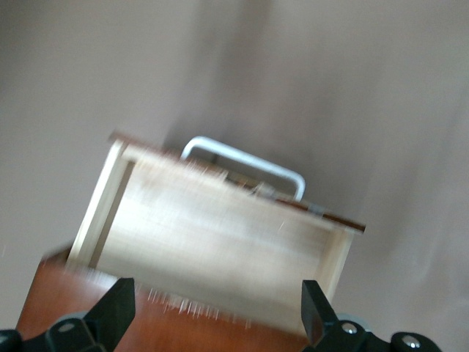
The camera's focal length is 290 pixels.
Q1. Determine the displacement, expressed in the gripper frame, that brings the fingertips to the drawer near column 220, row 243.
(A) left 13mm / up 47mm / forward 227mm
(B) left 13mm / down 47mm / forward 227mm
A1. B

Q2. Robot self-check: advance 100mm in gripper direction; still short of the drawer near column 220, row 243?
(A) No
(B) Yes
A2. B

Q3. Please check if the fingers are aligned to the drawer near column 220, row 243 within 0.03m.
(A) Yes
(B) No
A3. B

